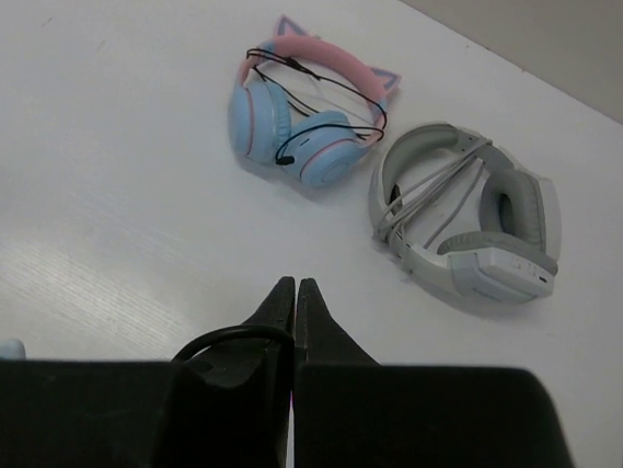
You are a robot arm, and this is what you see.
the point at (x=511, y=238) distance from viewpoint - 16.2 inches
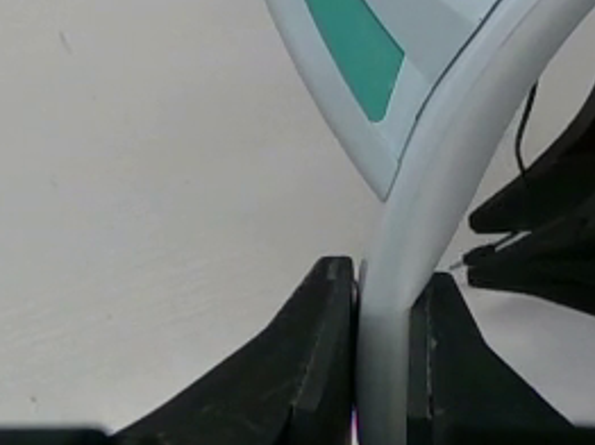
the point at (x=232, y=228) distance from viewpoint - 21.3 inches
